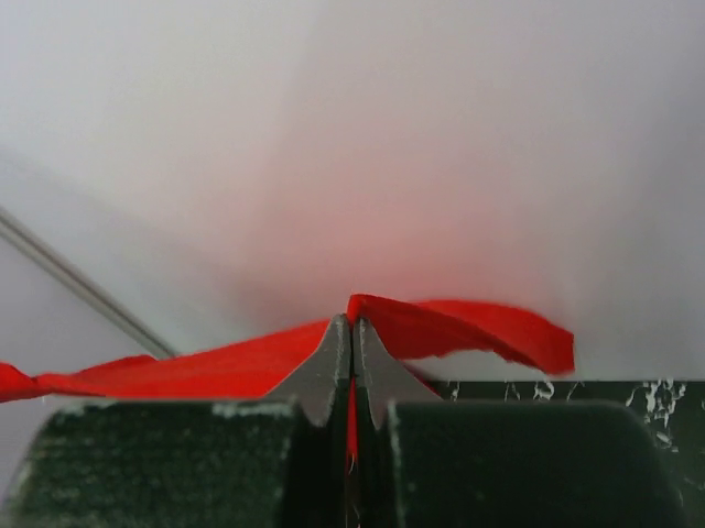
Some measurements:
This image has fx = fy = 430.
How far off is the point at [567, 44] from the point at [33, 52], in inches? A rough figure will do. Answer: 20in
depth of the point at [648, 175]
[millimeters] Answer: 355mm
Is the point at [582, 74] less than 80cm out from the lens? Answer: yes
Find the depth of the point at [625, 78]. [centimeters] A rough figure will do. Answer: 31cm
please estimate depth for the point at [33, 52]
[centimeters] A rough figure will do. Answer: 45cm
